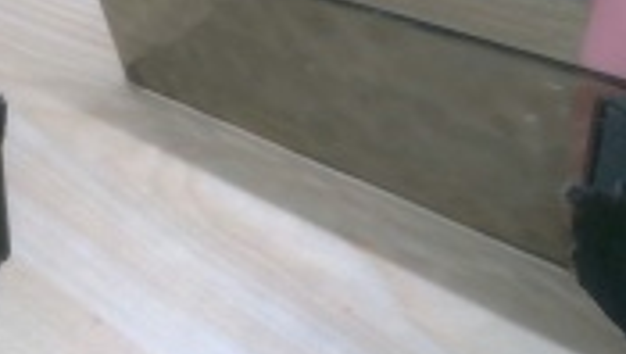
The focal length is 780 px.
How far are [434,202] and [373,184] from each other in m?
0.024

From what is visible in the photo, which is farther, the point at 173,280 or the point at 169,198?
the point at 169,198

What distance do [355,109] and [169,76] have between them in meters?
0.095

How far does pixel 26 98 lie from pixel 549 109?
226 mm

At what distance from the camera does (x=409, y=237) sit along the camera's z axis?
25.9 cm

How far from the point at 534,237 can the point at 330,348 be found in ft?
0.224

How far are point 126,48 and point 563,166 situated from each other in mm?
179

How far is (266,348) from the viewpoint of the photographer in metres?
0.236

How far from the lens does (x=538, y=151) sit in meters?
0.215

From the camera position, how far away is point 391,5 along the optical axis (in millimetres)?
349

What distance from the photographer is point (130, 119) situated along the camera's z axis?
0.315 meters

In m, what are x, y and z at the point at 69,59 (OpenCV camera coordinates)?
(-0.113, -0.055, 0.349)

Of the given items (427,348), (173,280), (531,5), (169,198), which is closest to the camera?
(427,348)

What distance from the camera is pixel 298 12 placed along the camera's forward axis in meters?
0.232

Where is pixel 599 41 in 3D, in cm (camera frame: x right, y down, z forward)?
(6.9, -3.4, 19.6)

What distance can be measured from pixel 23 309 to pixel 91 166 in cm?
6.6

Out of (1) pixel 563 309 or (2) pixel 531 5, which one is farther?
(2) pixel 531 5

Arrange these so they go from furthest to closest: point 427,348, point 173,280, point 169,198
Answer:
1. point 169,198
2. point 173,280
3. point 427,348

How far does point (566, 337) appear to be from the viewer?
0.231m

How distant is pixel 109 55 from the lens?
347 mm

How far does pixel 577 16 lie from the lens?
0.330m

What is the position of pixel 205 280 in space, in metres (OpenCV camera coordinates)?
(-0.035, 0.033, 0.255)
